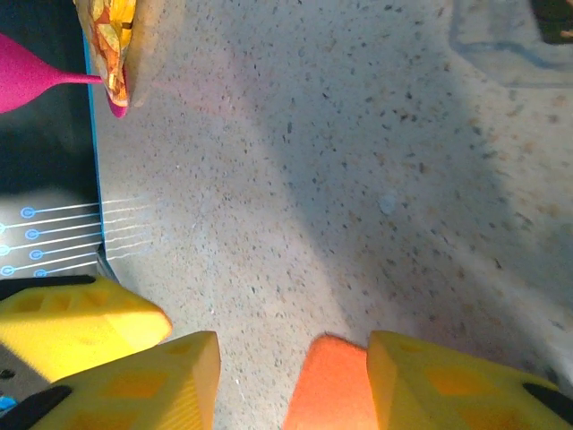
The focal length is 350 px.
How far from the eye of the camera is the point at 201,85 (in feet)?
0.752

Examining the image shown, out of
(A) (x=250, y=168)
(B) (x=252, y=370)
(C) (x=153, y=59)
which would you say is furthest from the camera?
(C) (x=153, y=59)

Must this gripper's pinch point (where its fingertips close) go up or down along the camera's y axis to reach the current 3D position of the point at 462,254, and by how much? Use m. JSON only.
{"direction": "up", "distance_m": 0.023}

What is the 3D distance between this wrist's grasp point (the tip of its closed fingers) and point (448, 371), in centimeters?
3.9

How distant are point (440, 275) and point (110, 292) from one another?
0.130 metres

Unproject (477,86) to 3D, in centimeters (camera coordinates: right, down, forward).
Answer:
(5.7, -3.9, 10.3)

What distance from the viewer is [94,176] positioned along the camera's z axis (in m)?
0.561

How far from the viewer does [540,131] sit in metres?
0.094

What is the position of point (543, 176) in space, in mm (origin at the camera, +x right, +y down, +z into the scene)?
(70, -12, 95)

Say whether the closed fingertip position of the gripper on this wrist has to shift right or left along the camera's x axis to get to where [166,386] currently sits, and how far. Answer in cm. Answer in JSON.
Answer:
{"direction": "left", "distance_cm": 2.4}

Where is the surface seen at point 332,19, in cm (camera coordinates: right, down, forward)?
(1.8, -8.0, 14.0)

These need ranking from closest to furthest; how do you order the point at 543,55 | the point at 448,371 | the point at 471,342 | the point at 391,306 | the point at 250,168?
the point at 448,371 → the point at 543,55 → the point at 471,342 → the point at 391,306 → the point at 250,168

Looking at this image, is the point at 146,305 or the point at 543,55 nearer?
the point at 543,55

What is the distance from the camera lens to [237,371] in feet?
0.852

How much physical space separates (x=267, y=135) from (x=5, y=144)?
1.552ft

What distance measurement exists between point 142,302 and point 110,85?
0.853 ft

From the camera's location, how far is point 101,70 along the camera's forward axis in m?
0.321

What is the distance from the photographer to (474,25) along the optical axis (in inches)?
3.98

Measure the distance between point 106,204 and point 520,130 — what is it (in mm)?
513

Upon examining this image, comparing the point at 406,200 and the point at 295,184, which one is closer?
the point at 406,200

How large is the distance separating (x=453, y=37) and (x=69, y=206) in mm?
601

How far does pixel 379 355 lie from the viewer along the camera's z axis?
8.2 centimetres

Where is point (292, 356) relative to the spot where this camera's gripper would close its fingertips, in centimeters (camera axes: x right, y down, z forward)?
(0.1, 4.5, 10.9)

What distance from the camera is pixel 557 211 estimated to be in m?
0.094

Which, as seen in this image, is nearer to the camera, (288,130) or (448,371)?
(448,371)

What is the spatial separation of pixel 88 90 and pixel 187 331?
15.57 inches

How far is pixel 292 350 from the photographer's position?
20.1 centimetres
